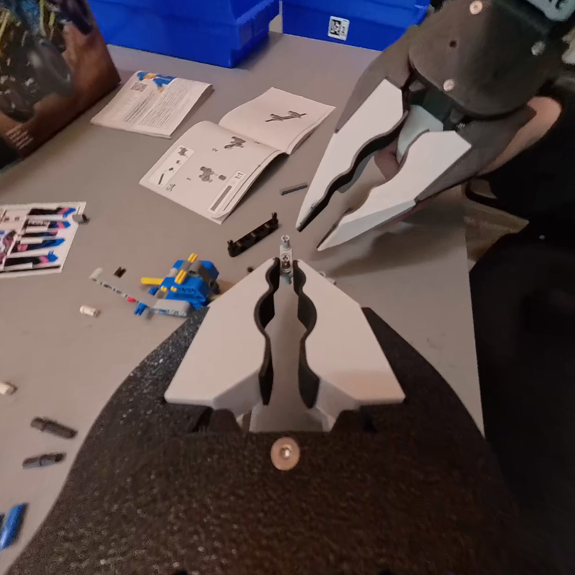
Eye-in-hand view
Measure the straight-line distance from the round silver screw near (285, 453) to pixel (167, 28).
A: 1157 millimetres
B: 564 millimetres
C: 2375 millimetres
B
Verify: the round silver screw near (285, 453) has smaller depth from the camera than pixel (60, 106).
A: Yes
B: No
A
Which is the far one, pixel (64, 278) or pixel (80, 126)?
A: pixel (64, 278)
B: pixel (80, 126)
B
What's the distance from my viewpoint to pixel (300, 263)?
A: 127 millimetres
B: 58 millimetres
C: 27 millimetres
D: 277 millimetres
A
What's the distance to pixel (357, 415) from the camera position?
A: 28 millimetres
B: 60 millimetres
B
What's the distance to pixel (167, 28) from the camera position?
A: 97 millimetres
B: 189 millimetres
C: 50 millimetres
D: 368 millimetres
D
